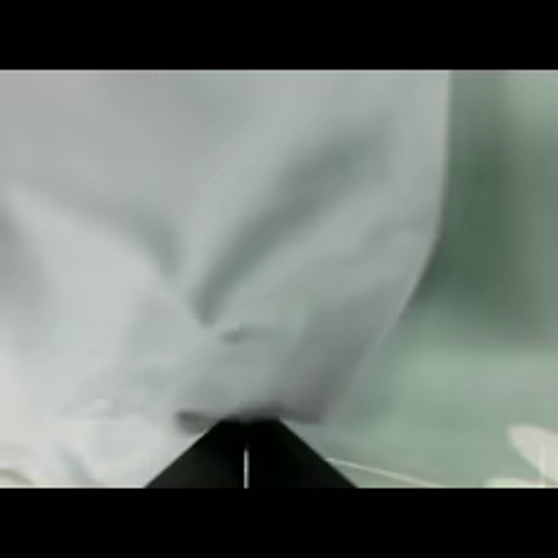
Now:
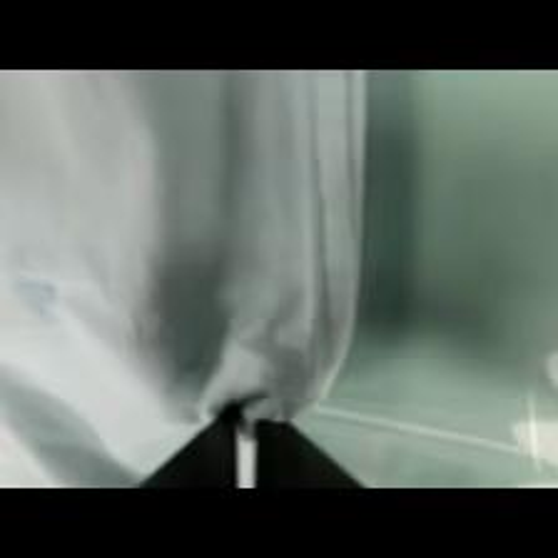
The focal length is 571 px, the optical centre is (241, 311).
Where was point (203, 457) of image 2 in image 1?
on the gripper
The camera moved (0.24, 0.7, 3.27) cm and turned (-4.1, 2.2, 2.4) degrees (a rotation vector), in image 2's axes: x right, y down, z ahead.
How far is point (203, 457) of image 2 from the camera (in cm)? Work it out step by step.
Match in image 1: it moves with the camera, so can't triangulate
Depth by eye ≈ 14.9 cm
